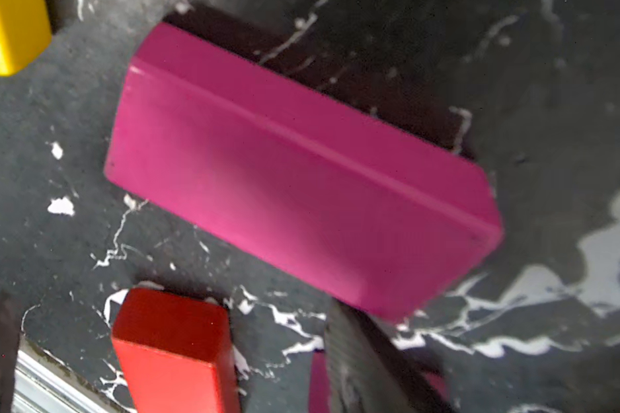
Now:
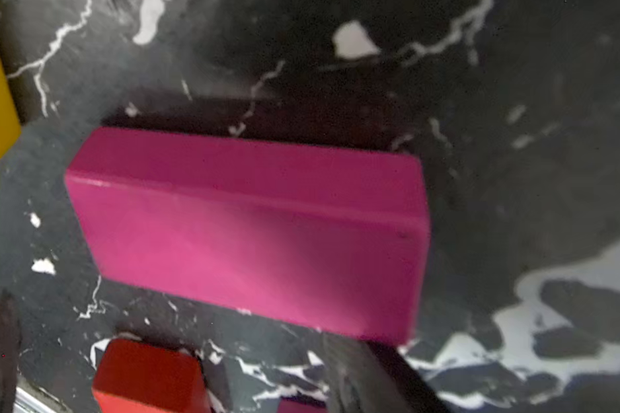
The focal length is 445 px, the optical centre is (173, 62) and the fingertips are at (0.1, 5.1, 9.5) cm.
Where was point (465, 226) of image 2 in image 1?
[563, 132]
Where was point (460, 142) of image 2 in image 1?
[574, 22]
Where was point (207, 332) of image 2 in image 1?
[239, 277]
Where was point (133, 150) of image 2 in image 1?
[183, 52]
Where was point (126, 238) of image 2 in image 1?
[166, 160]
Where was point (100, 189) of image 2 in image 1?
[150, 83]
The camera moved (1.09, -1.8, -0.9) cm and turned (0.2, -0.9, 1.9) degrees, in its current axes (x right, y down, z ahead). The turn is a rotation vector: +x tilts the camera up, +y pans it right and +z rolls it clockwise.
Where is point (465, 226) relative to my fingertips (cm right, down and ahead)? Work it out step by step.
Same point in image 1: (563, 132)
Lens distortion: small
With the camera's turn undone = (563, 132) rotated by (-0.2, 0.9, -1.9) degrees = (578, 121)
Shift in x = 578 - 465 = 113 px
Pixels from centre = 578 - 173 = 405 px
Depth = (focal length · move right - pixels from centre · move ahead) / shift = (445 · 1.09 - 405 · (-0.9)) / 113 = (485.05 - (-364.5)) / 113 = 849.55 / 113 = 7.5 cm
Right of the camera ≈ 5.0 cm
Down from the camera ≈ 2.6 cm
From the fingertips = (right, down, depth) - fingertips = (5.0, 2.6, 7.5) - (0.1, 5.1, 9.5) = (4.9, -2.5, -2.0) cm
Would the fingertips close on that exact spot? no
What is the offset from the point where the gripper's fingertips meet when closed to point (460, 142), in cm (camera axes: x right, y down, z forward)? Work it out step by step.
Same point in image 1: (574, 22)
Lens distortion: small
With the camera's turn undone = (574, 22) rotated by (-0.2, 0.9, -1.9) degrees = (585, 9)
Shift in y = 9 - 142 = -133 px
Pixels from centre = 9 - 62 = -53 px
Depth = (focal length · move down - pixels from centre · move ahead) / shift = (445 · (-1.8) - (-53) · (-0.9)) / (-133) = (-801 - 47.7) / (-133) = -848.7 / (-133) = 6.4 cm
Right of the camera = (x - centre x) · depth / focal length = (460 - 173) · 6.4 / 445 = 4.1 cm
Down from the camera = (y - centre y) · depth / focal length = (142 - 62) · 6.4 / 445 = 1.2 cm
From the fingertips = (right, down, depth) - fingertips = (4.1, 1.2, 6.4) - (0.1, 5.1, 9.5) = (4.0, -3.9, -3.1) cm
Would the fingertips close on that exact spot? no
